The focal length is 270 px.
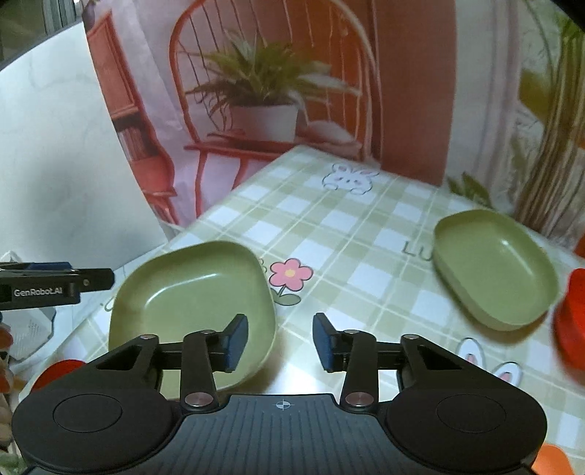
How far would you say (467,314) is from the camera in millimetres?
210

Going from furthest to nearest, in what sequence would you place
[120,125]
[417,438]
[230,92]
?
[120,125], [230,92], [417,438]

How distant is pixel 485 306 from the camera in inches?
8.34

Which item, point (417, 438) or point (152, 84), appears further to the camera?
point (152, 84)

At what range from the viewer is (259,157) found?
56.9 centimetres

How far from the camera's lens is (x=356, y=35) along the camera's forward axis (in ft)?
0.92

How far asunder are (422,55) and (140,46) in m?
0.56

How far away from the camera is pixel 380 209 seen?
331 mm

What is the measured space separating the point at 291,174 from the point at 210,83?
265 mm

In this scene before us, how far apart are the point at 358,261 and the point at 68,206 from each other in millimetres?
1025

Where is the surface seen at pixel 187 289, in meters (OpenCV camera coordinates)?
(-0.089, 0.031, 0.250)

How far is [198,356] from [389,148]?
448 mm

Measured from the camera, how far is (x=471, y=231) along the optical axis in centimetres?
26.7

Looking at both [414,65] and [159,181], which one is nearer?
[414,65]

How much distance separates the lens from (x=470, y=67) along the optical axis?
229mm

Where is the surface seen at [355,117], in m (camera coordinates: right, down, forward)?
(0.123, -0.227, 0.400)

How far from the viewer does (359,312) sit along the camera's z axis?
23.1 cm

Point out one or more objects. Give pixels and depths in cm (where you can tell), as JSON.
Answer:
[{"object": "orange dish", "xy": [552, 460]}, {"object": "checked tablecloth", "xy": [329, 238], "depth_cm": 30.3}, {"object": "red bowl", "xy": [570, 318]}, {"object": "printed pink flower", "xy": [291, 274], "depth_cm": 27.2}, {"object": "backdrop", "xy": [256, 91], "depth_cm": 43.7}]
